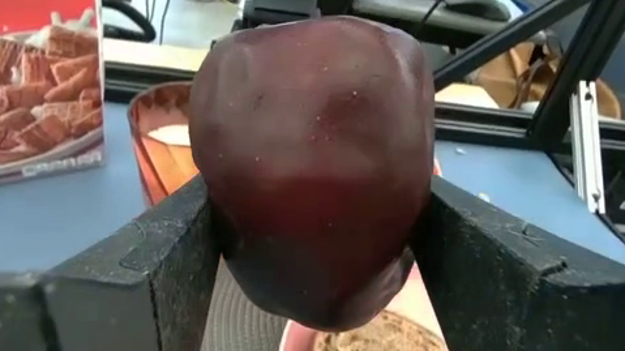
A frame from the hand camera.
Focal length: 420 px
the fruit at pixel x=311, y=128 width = 4.9 centimeters
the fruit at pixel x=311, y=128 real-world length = 6.9 centimeters
